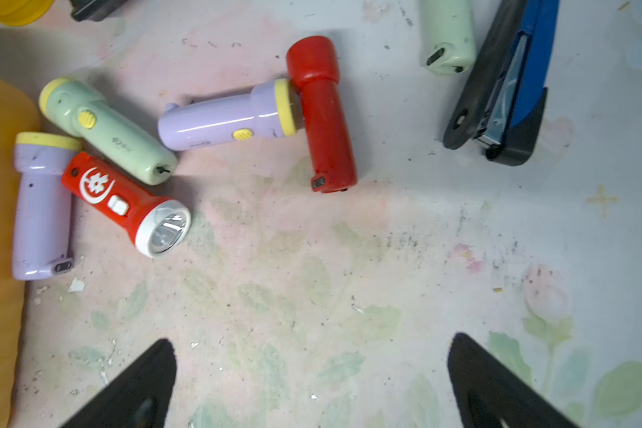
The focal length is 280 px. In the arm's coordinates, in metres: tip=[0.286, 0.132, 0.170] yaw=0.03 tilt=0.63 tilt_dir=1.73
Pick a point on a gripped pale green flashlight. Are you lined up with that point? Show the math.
Gripped pale green flashlight: at (74, 107)
Spot straight below the gripper: (321, 279)
Error right in the picture: about -0.218 m
Error up in the picture: about 0.140 m
Picture right, in the arm's axes = (cos(yaw), sin(yaw)) = (cos(0.03), sin(0.03)) = (1.000, 0.030)
Picture up, in the arm's axes = (-sin(yaw), cos(yaw)) = (-0.030, 1.000)
Move = error right * picture right + error up * picture up = -0.218 * (1.000, 0.030) + 0.140 * (-0.030, 1.000) = (-0.222, 0.133) m
Goal = tip + move = (0.286, 0.132) + (-0.222, 0.133) = (0.064, 0.265) m
Distance to move = sqrt((-0.222)^2 + 0.133^2) = 0.259 m
Lined up (within 0.02 m)? 0.259 >= 0.02, so no
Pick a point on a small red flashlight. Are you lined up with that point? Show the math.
Small red flashlight: at (313, 67)
Spot straight below the gripper: (321, 279)
Error right in the picture: about -0.005 m
Error up in the picture: about 0.167 m
Picture right, in the arm's axes = (cos(yaw), sin(yaw)) = (cos(0.03), sin(0.03)) = (1.000, 0.030)
Picture up, in the arm's axes = (-sin(yaw), cos(yaw)) = (-0.030, 1.000)
Move = error right * picture right + error up * picture up = -0.005 * (1.000, 0.030) + 0.167 * (-0.030, 1.000) = (-0.010, 0.167) m
Goal = tip + move = (0.286, 0.132) + (-0.010, 0.167) = (0.276, 0.299) m
Distance to move = sqrt((-0.010)^2 + 0.167^2) = 0.167 m
Lined up (within 0.02 m)? 0.167 >= 0.02, so no
